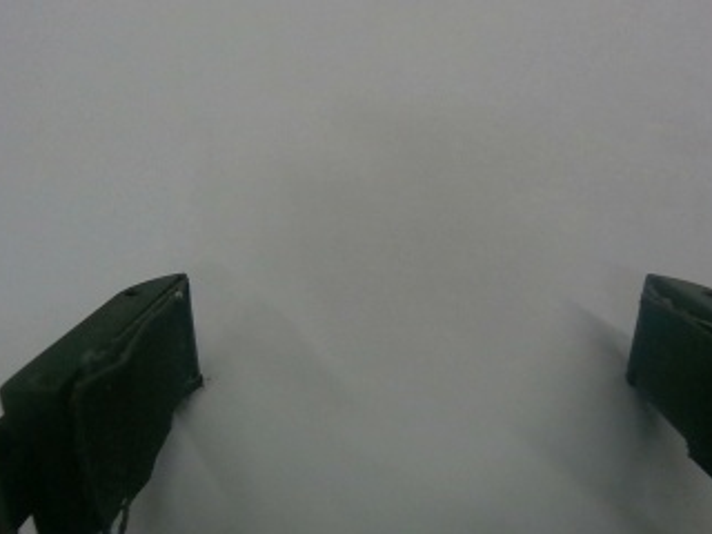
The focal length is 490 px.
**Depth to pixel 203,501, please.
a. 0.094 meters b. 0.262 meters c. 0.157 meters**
a

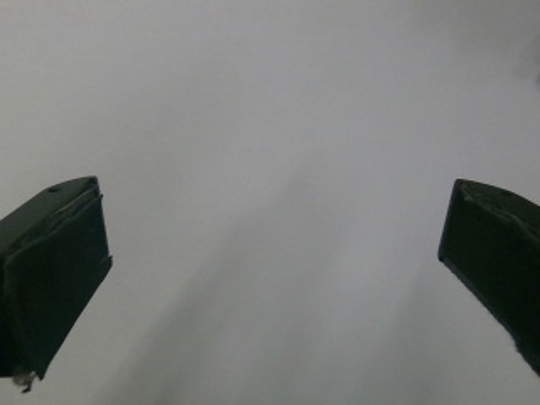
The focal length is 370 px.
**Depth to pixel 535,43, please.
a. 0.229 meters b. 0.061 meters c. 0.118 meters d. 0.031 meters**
a

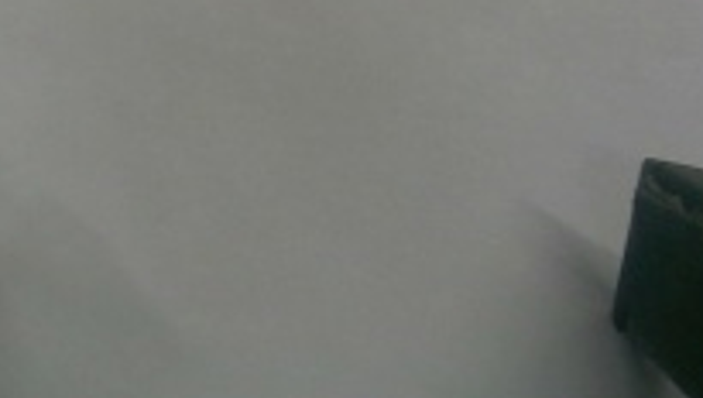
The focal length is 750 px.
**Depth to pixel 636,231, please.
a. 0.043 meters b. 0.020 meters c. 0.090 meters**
c

